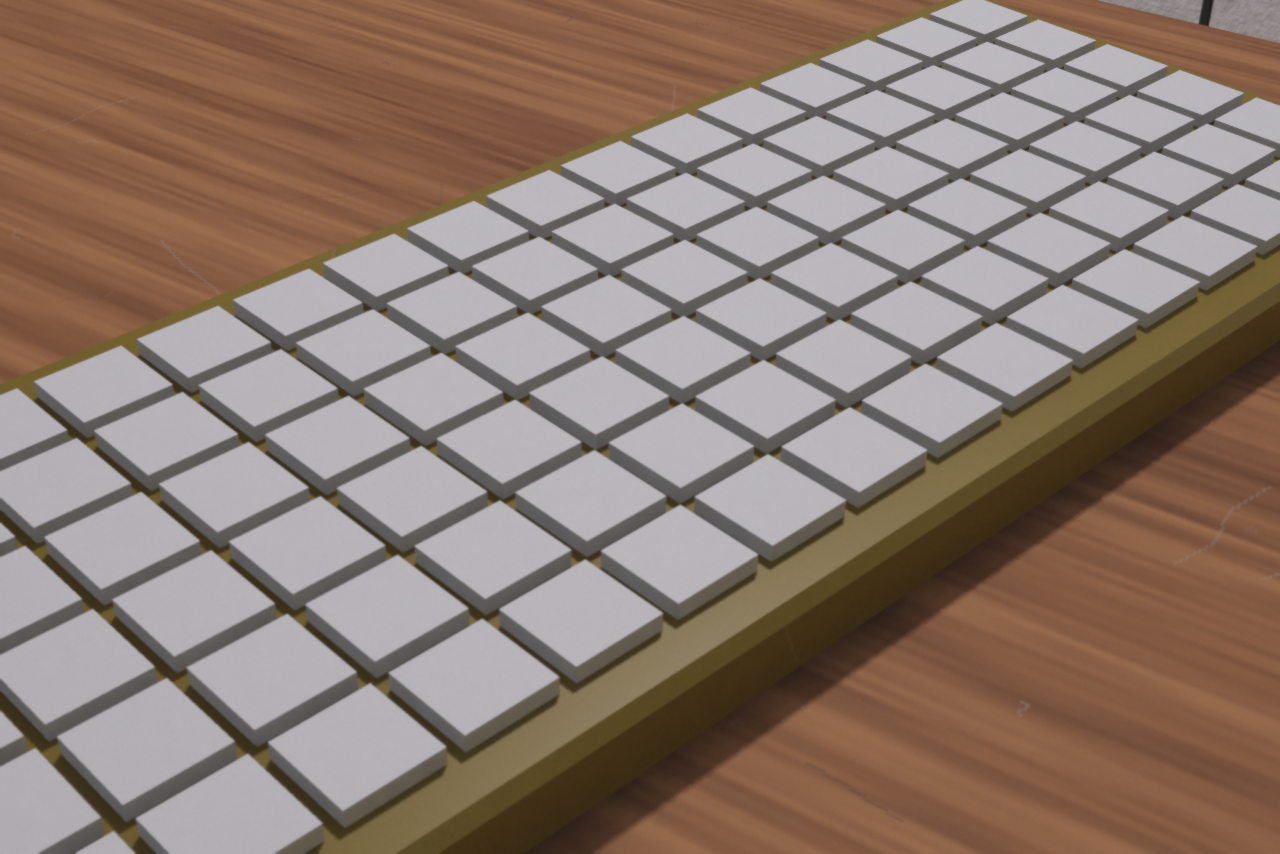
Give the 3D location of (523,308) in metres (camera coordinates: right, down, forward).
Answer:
(-0.020, -0.021, 0.328)

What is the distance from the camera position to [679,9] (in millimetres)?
477

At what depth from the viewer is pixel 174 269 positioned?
1.202 feet

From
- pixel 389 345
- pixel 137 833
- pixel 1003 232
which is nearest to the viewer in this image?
pixel 137 833

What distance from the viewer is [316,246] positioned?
1.228ft

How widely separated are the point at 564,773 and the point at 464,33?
26.7 centimetres

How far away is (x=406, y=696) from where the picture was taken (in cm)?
24.5

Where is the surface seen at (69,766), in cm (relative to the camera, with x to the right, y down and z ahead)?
(-7.2, 4.3, 23.6)

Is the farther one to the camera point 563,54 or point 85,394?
point 563,54

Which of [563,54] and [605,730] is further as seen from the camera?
[563,54]

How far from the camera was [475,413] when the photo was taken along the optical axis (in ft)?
0.981

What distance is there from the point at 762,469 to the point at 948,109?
0.137m

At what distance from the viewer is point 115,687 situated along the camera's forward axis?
0.244m

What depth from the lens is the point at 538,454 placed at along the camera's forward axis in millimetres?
287

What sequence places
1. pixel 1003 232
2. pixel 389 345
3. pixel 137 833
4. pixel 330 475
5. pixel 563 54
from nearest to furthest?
pixel 137 833
pixel 330 475
pixel 389 345
pixel 1003 232
pixel 563 54

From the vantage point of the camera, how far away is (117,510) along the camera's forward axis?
10.82 inches

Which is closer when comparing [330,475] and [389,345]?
[330,475]

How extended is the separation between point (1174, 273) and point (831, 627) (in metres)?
0.108

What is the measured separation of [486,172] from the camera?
402mm

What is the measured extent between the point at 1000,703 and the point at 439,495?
0.088 m

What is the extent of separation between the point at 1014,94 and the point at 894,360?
114 millimetres

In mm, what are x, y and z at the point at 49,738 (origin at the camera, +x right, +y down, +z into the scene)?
(-76, 40, 239)

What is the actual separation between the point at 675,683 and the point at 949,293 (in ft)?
0.361
